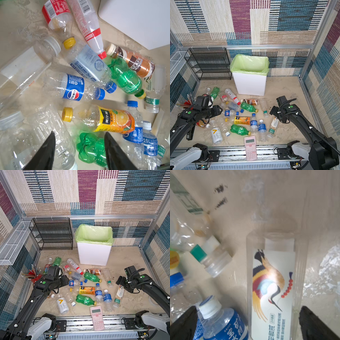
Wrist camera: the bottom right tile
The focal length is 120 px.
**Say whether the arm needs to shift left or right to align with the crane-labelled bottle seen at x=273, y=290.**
right

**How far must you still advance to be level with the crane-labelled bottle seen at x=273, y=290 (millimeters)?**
35 mm

